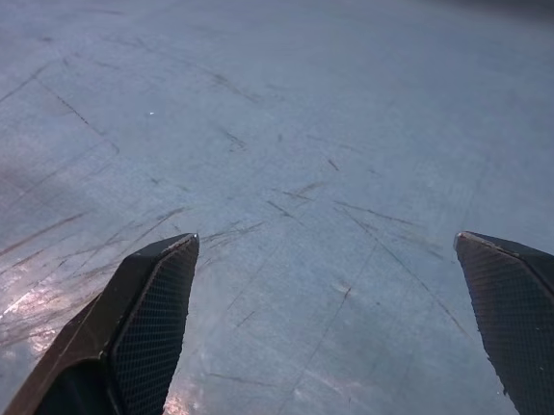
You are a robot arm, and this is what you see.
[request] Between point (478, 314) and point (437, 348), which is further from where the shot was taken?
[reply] point (437, 348)
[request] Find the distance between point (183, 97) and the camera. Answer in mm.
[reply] 255
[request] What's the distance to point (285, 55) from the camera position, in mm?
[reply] 298
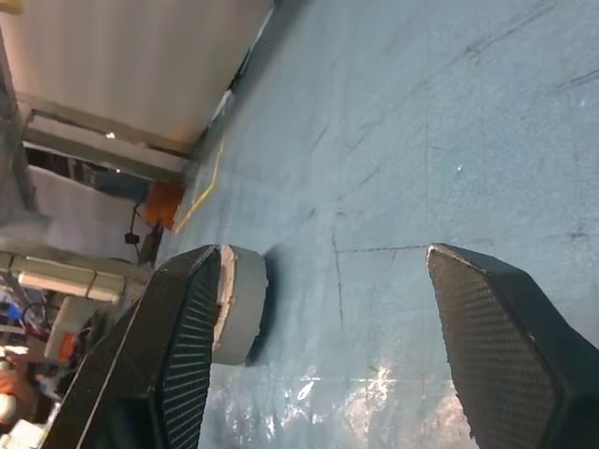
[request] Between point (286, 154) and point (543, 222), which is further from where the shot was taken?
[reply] point (286, 154)
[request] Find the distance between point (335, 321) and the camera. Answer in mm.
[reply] 257
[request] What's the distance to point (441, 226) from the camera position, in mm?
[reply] 199
